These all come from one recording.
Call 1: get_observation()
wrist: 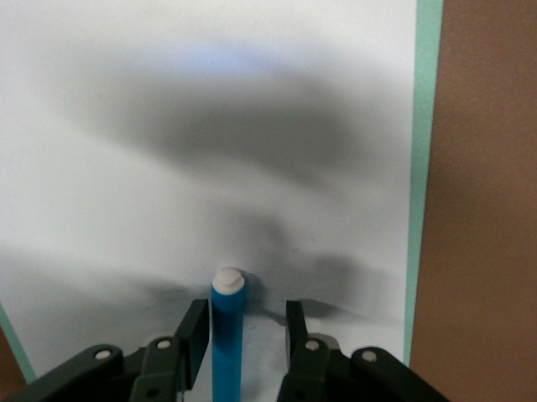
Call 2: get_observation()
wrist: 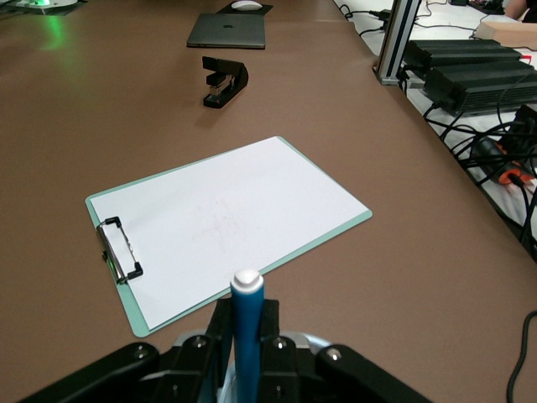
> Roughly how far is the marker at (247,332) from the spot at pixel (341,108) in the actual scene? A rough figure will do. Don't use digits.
Twenty-two inches
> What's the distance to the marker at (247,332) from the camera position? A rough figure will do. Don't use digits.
Six inches
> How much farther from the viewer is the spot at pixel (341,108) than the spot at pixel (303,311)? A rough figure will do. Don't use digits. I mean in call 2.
Thirteen inches
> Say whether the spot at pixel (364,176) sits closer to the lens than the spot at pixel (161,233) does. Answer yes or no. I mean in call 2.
No
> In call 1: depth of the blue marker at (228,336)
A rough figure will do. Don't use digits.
Six inches
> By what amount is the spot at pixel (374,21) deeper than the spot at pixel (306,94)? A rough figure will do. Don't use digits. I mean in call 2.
Eighteen inches
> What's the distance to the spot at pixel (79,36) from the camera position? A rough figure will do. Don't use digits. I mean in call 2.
Thirty-five inches
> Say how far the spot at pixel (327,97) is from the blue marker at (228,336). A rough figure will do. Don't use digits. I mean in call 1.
Five inches
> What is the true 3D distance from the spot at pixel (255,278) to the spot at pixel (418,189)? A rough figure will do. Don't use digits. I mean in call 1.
Three inches
